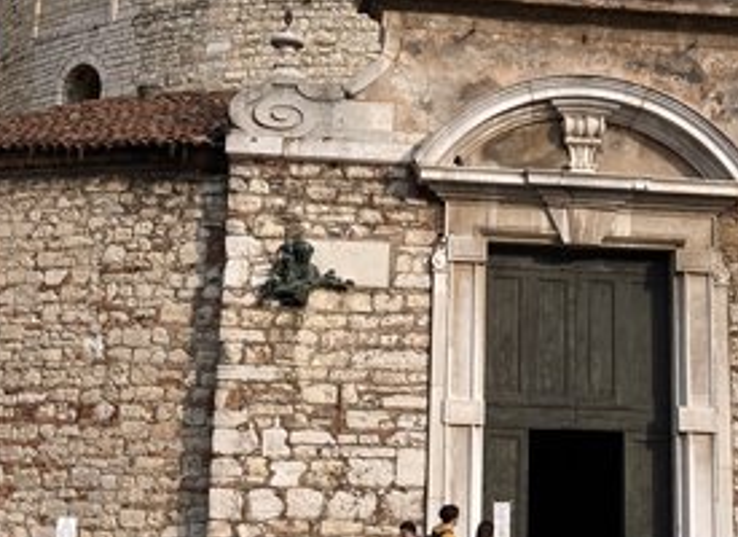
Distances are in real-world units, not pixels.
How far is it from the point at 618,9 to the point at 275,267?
4224 millimetres

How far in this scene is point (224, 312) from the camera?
45.0 ft

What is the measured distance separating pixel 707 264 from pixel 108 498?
241 inches

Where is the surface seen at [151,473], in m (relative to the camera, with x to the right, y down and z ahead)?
(-2.03, 1.92, 14.20)

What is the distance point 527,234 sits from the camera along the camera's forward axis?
45.6 feet

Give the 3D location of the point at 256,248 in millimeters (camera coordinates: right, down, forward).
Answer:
(-1046, -198, 13789)

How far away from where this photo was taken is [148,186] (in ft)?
48.2

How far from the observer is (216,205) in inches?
573

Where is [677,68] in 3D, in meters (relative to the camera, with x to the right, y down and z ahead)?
(3.10, -2.00, 14.25)

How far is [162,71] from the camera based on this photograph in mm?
20982

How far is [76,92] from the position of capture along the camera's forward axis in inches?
881

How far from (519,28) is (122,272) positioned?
461 cm

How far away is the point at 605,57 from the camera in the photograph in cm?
1426

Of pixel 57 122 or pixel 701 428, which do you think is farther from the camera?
pixel 57 122

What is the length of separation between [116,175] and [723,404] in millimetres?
6378

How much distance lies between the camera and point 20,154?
14975mm

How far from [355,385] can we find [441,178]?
2082 millimetres

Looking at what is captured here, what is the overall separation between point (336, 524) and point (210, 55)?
9.05 metres

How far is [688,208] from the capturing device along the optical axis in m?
13.9

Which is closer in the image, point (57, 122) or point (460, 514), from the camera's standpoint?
point (460, 514)

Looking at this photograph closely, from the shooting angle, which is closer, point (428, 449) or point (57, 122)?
point (428, 449)
